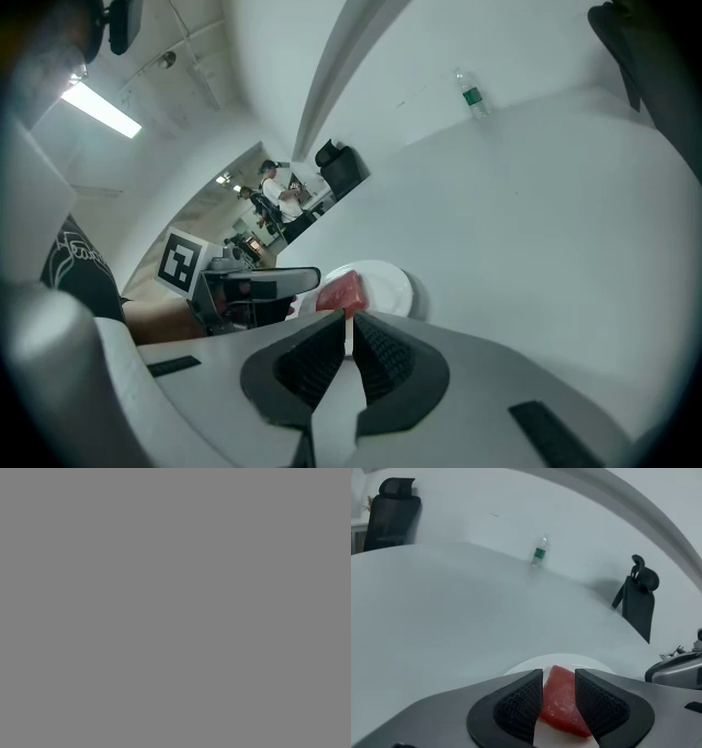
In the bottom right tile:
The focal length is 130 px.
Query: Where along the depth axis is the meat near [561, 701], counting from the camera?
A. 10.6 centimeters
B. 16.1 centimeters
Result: A
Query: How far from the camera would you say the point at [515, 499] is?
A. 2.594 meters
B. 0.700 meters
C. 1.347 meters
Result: B
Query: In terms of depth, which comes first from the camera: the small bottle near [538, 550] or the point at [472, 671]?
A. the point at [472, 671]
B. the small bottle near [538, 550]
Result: A
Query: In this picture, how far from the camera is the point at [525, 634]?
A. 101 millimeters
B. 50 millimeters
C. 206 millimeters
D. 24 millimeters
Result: C
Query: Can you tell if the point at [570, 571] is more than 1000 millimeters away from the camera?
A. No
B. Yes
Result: A
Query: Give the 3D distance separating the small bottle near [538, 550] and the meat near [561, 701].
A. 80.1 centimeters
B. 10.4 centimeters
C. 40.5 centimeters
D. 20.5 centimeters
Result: A
